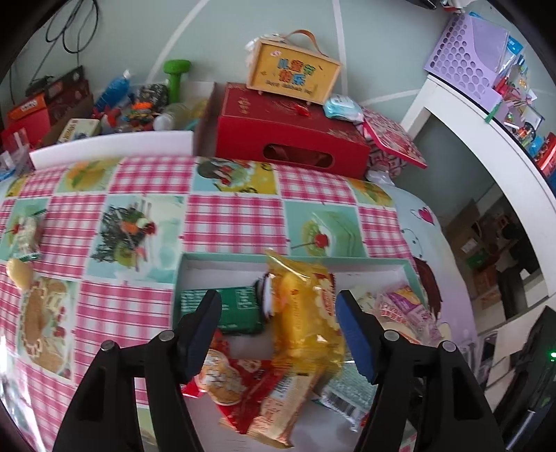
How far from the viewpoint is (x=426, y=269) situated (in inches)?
11.76

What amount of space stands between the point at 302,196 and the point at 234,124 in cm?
18.8

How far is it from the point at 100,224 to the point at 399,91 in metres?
0.84

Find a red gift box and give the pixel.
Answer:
(288,136)

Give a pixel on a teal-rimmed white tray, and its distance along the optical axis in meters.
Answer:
[348, 263], 0.246 meters

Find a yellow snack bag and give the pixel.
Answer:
(306,313)

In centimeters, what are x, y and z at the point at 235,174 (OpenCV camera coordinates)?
(-6.0, -9.3, 29.3)

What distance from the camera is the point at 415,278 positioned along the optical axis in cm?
25.2

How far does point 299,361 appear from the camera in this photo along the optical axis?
0.486ft

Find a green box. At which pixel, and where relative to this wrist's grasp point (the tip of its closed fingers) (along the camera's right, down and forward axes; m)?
(236, 308), offset (-0.035, 0.026, 0.050)

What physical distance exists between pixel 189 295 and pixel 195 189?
0.15 m

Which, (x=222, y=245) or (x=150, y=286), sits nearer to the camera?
(x=150, y=286)

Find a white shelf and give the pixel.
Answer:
(487, 139)

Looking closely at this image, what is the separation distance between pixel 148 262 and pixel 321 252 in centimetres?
21.3

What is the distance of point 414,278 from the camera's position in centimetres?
25.2

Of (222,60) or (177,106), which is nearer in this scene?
(177,106)

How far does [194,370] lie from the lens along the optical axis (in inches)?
2.68

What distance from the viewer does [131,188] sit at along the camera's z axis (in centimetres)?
23.9

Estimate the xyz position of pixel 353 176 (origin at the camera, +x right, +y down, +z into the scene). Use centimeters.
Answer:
(17.9, -14.7, 46.1)

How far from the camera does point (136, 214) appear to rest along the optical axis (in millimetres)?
227

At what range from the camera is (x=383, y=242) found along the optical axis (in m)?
0.31

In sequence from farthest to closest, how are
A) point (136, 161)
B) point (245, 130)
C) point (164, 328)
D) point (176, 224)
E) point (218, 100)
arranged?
point (218, 100)
point (245, 130)
point (136, 161)
point (176, 224)
point (164, 328)

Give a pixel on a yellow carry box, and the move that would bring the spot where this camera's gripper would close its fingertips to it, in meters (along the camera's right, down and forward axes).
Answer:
[295,75], offset (0.045, -0.420, 0.262)
